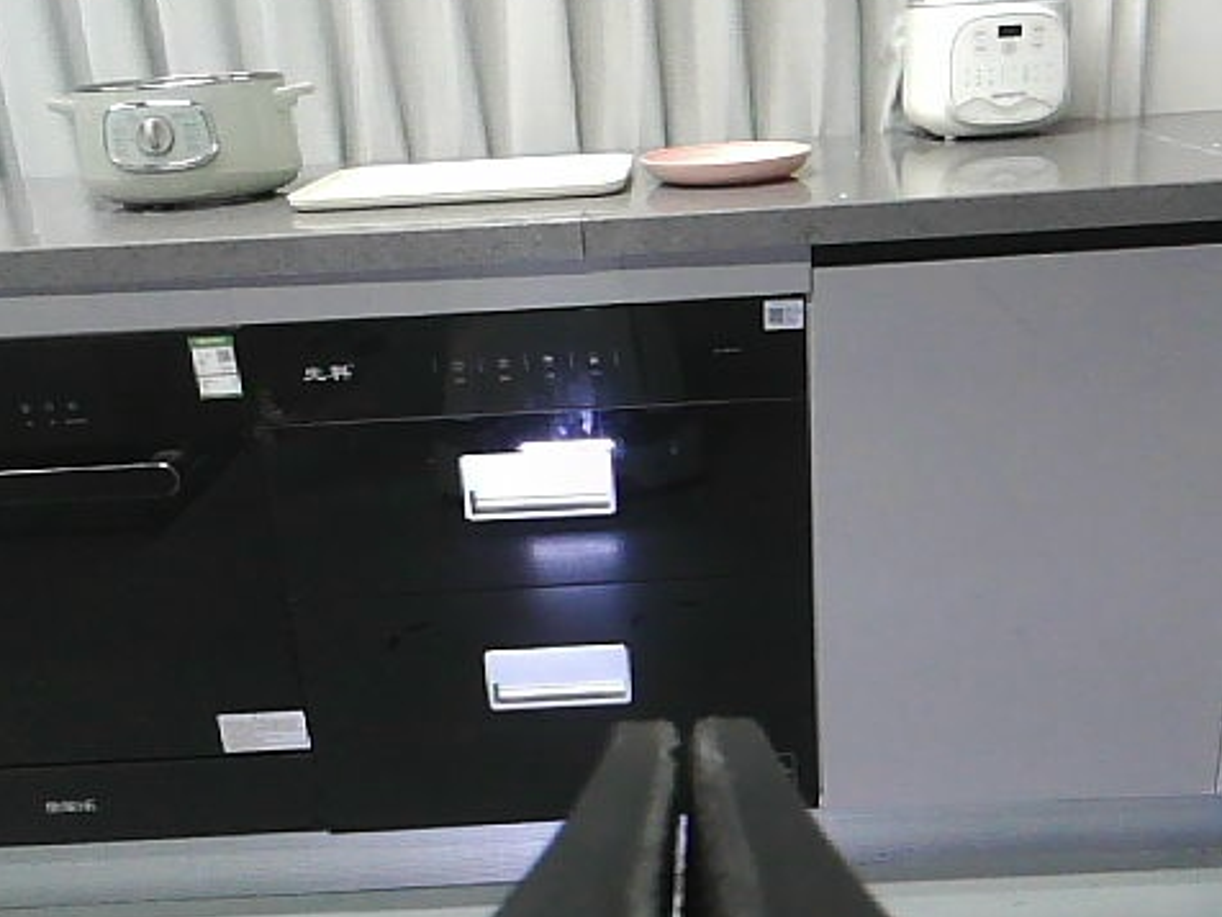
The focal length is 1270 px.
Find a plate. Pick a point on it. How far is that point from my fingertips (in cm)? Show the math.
Where the fingertips would meet: pixel (689, 819), depth ≈ 12.0 cm
Plate: pixel (748, 163), depth ≈ 138.6 cm
Ahead = object depth − fingertip depth = 138.6 − 12.0 = 126.6 cm
Right of the fingertips ≈ 6.4 cm
Down from the fingertips ≈ -39.8 cm
Total distance = √(ahead² + right² + down²) = √(126.6² + 6.4² + (-39.8)²) = 132.9 cm
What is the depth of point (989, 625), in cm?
144.4
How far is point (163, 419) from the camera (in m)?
1.355
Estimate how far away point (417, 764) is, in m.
1.522
